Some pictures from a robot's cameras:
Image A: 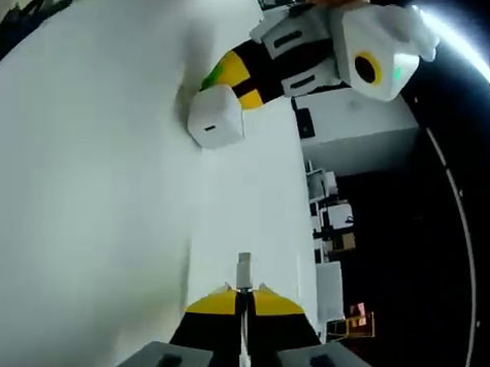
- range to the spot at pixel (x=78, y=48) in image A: 69 millimeters
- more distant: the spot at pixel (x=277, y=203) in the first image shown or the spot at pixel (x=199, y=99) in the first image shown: the spot at pixel (x=277, y=203) in the first image shown
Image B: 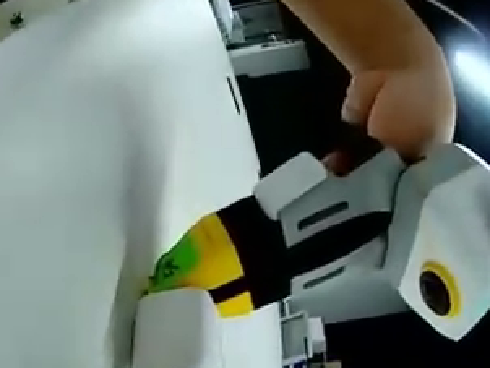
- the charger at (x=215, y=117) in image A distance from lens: 145 millimeters
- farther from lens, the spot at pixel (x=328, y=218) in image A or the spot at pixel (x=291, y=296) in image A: the spot at pixel (x=328, y=218) in image A
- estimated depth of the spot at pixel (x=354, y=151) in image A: 2744 millimeters
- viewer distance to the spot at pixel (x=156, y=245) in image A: 112 millimeters
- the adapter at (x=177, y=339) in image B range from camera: 118 millimeters
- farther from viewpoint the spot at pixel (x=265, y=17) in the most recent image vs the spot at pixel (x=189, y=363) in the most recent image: the spot at pixel (x=265, y=17) in the most recent image
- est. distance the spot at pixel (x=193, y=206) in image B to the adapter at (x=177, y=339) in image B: 196 millimeters
